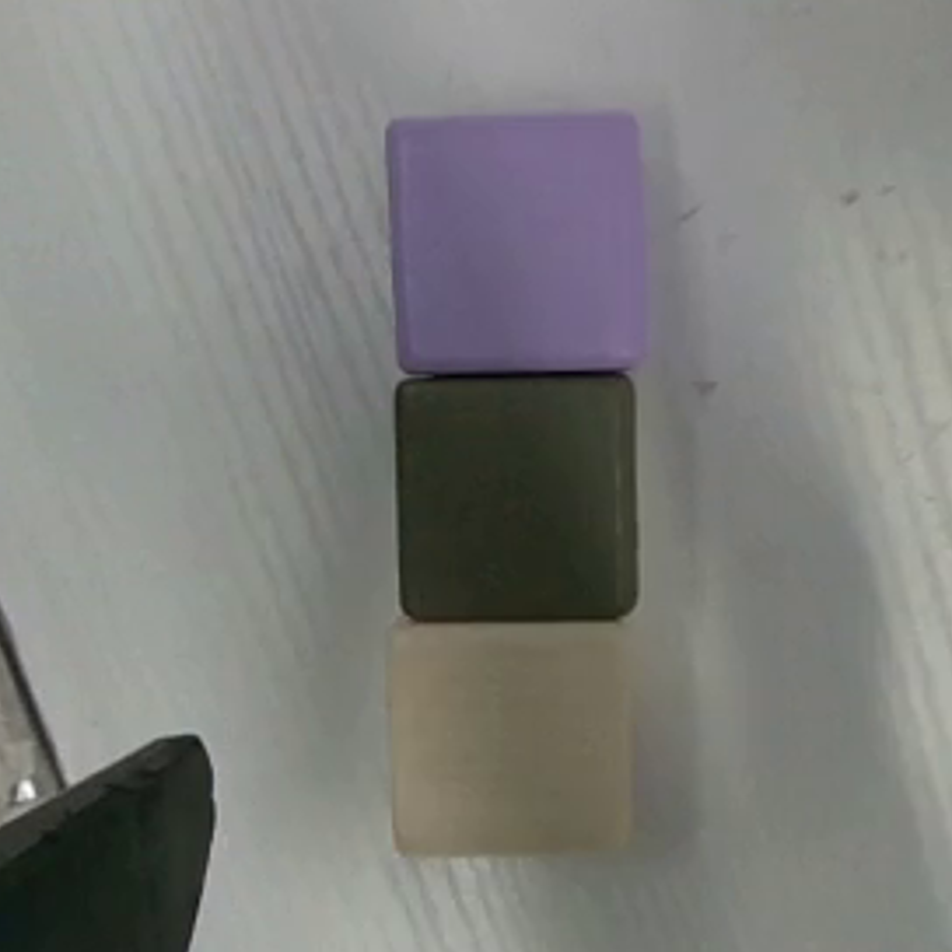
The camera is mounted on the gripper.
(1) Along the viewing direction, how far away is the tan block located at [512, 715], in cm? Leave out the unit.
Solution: 16.8
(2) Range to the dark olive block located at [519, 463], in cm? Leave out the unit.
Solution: 16.3
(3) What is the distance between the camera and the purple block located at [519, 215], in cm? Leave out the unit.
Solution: 16.0
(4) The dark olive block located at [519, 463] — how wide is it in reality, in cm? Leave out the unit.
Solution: 2.8
